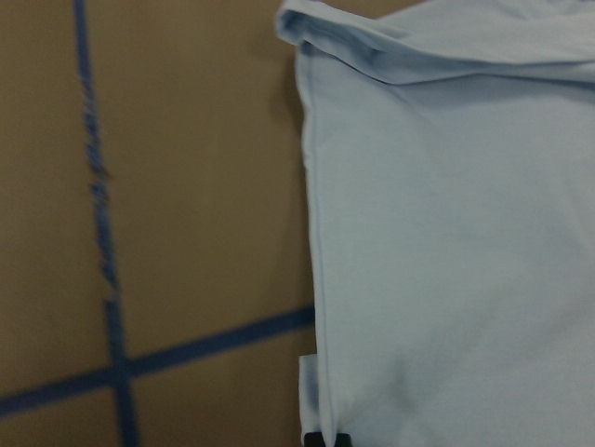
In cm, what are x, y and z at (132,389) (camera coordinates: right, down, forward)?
(-8.8, 8.7, 23.0)

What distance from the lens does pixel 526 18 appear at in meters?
0.296

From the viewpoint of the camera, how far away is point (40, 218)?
0.862ft

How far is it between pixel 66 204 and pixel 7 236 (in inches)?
1.52

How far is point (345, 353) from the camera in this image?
0.216 metres

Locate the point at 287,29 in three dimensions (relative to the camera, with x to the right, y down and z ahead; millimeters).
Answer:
(-7, -128, 282)

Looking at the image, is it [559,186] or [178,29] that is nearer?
[559,186]

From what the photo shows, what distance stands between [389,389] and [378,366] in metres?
0.012

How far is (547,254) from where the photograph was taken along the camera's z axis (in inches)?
9.72

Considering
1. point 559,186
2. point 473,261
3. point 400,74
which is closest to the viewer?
point 473,261

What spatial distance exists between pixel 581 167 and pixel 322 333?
0.194 meters

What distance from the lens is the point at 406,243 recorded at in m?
0.245

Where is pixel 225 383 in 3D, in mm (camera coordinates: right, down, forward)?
(-38, 82, 227)

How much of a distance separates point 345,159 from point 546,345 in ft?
0.490

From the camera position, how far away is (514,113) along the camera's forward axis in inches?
11.17

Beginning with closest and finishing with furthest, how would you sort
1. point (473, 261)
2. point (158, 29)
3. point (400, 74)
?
point (473, 261)
point (400, 74)
point (158, 29)

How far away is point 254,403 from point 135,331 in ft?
0.254

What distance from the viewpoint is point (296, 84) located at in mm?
290

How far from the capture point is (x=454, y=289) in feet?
0.764

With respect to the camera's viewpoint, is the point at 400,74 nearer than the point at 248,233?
No

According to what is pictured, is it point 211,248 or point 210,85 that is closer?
point 211,248

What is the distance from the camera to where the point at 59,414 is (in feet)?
0.748

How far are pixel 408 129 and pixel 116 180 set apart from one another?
7.32 inches
